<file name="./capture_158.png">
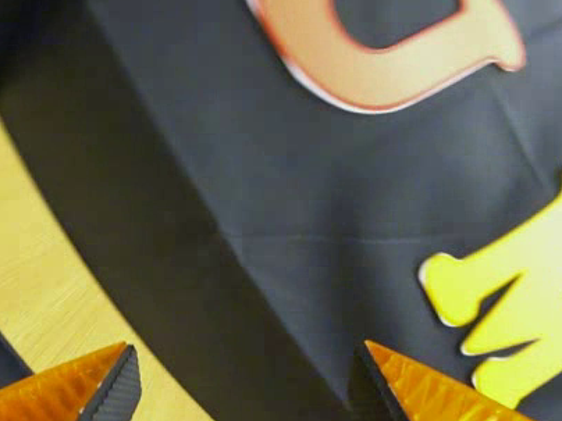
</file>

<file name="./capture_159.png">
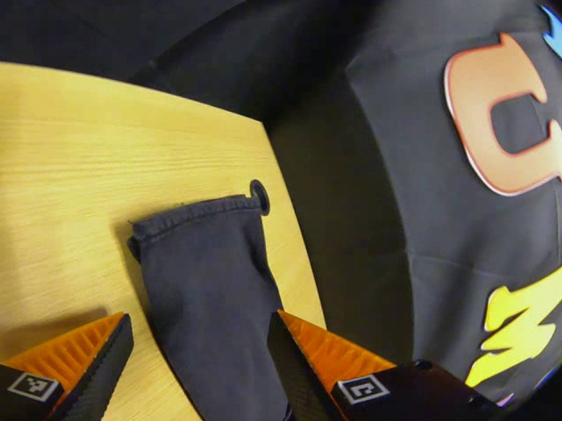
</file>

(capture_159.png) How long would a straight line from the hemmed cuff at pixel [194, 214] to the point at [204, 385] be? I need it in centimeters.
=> 16
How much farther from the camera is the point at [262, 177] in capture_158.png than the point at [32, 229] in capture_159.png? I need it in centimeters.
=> 33
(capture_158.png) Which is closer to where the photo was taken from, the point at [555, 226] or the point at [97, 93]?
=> point at [97, 93]
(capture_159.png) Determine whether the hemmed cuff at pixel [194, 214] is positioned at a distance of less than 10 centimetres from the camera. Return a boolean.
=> False
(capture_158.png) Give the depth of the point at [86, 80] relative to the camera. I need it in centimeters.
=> 40
